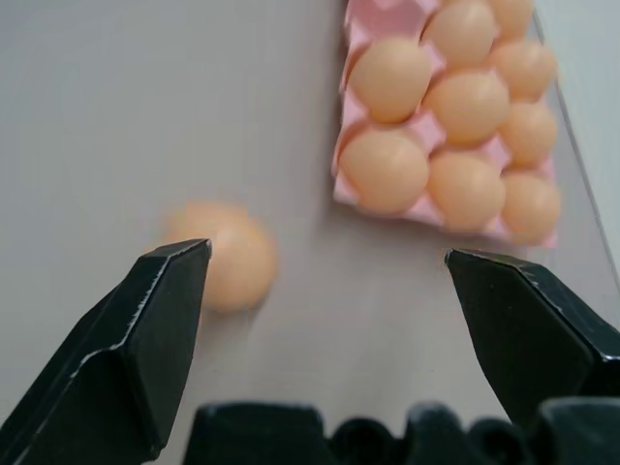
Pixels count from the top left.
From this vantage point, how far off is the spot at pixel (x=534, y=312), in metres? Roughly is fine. 0.07 m.
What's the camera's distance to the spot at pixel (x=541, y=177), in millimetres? 205 mm.
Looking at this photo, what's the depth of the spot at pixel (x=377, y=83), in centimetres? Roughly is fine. 18 cm.
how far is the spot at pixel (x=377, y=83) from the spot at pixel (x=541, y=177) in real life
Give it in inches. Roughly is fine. 4 in.
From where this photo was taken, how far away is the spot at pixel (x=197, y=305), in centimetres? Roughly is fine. 9 cm.
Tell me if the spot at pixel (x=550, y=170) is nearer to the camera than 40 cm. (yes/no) Yes.
